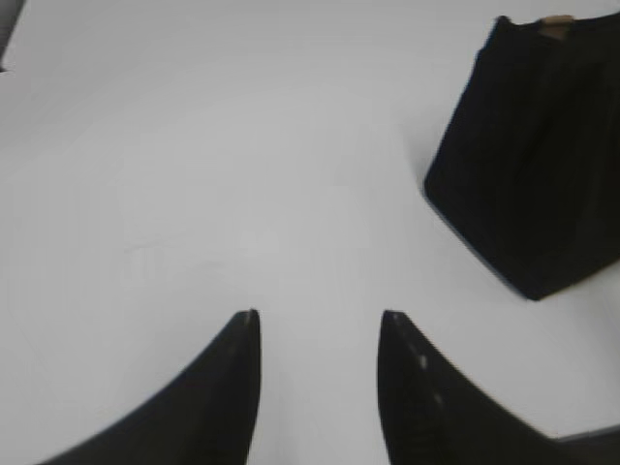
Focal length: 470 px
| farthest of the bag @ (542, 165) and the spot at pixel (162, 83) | spot at pixel (162, 83) |
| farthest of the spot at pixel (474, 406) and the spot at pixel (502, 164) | spot at pixel (502, 164) |
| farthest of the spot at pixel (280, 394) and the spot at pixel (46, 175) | spot at pixel (46, 175) |
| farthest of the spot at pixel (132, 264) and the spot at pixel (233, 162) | spot at pixel (233, 162) |
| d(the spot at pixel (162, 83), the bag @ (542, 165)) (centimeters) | 47.9 |
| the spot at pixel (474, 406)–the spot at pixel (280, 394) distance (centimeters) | 29.5 |
